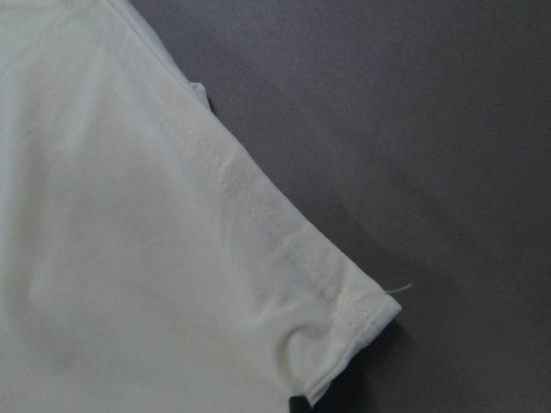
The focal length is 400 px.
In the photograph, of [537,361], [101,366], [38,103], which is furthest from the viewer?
[38,103]

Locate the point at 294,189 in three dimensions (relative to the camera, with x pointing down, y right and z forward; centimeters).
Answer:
(-0.7, 0.8, 18.2)

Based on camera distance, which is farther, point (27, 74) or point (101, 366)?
point (27, 74)

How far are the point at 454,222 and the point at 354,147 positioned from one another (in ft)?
0.176

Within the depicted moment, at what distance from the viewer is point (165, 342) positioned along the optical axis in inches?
7.01

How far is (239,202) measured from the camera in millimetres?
178

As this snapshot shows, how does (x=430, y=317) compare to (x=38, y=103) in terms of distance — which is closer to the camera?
(x=430, y=317)

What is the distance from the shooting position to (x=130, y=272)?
0.187 metres

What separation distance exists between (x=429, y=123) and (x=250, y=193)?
8.4 cm

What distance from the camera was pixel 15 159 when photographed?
0.201m

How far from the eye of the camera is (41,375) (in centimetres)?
18.8

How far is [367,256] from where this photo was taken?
174 mm

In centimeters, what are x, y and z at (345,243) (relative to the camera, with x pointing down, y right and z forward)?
(1.7, 3.1, 17.6)

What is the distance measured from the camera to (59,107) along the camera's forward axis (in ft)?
0.667

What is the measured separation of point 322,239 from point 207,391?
0.083m

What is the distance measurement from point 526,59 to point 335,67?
0.082m

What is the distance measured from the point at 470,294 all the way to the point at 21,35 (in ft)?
0.835

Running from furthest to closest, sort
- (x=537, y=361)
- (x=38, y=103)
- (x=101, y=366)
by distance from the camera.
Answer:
(x=38, y=103)
(x=101, y=366)
(x=537, y=361)

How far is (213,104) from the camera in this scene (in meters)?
0.193

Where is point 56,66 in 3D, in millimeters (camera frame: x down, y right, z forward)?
(-72, -114, 206)

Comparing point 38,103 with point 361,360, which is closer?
point 361,360

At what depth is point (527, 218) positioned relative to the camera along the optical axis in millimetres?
165

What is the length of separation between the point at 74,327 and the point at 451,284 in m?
0.172
